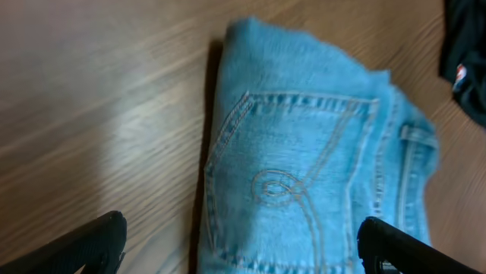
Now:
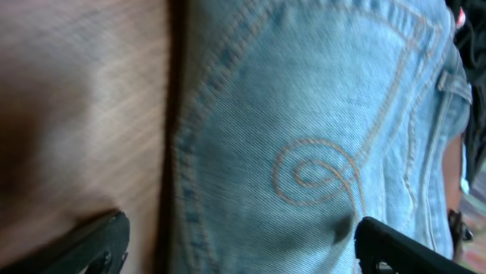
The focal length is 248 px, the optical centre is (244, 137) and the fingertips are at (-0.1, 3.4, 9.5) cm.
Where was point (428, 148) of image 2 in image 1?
[400, 183]
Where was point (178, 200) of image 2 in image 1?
[204, 201]
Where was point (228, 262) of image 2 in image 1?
[229, 237]
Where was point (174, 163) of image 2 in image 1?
[204, 181]
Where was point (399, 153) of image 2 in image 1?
[367, 186]
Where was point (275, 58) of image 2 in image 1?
[252, 129]
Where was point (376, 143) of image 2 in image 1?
[324, 174]
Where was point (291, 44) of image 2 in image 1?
[259, 122]
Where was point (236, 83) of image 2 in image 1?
[234, 140]
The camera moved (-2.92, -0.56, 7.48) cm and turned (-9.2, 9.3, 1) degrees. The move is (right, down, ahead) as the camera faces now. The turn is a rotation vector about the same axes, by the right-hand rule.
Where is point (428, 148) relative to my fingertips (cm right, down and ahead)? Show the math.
Same point in image 1: (400, 183)
Lens distortion: small
Corrected for the turn = (400, 183) rotated by (9.2, -9.3, -1) degrees = (347, 138)
Parallax in x = 347 - 428 = -81 px
Pixels from centre = 347 - 244 = 103 px
Depth = (focal length * move right - pixels from centre * move ahead) / parallax = (248 * (-2.92) - 103 * 7.48) / (-81) = (-724.16 - 770.44) / (-81) = -1494.6 / (-81) = 18.5 cm
Right of the camera: about 14.0 cm
Down from the camera: about 0.8 cm
Offset = (right, down, depth) - fingertips = (14.0, 0.8, 18.5) - (-0.1, 3.4, 9.5) = (14.1, -2.6, 9.0) cm
Is that point where the fingertips would close? no
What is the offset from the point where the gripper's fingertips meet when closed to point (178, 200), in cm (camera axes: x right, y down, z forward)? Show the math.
Same point in image 1: (204, 201)
Lens distortion: small
Corrected for the turn = (204, 201) rotated by (9.2, -9.3, -1) degrees = (164, 163)
Parallax in y = 163 - 200 = -37 px
Pixels from centre = 163 - 137 = 26 px
Depth = (focal length * move down - pixels from centre * move ahead) / parallax = (248 * (-0.56) - 26 * 7.48) / (-37) = (-138.88 - 194.48) / (-37) = -333.36 / (-37) = 9.0 cm
Right of the camera = (x - centre x) * depth / focal length = (178 - 244) * 9.0 / 248 = -2.4 cm
Down from the camera = (y - centre y) * depth / focal length = (200 - 137) * 9.0 / 248 = 2.3 cm
Offset = (right, down, depth) - fingertips = (-2.4, 2.3, 9.0) - (-0.1, 3.4, 9.5) = (-2.3, -1.1, -0.5) cm
Is that point where the fingertips would close? maybe
